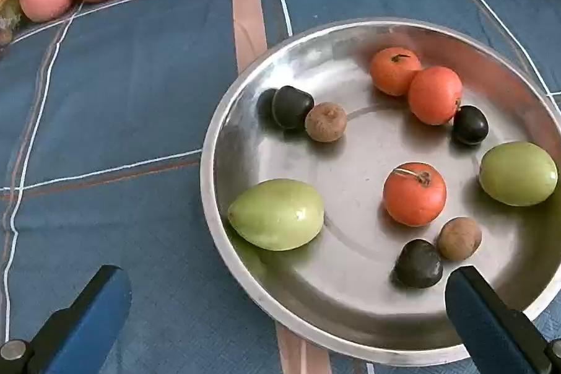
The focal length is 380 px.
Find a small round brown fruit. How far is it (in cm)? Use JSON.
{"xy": [326, 119], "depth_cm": 23.1}
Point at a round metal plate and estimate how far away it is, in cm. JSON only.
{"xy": [334, 290], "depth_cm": 19.5}
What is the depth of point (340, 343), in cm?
15.3
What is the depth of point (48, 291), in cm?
20.5
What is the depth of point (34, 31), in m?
0.364
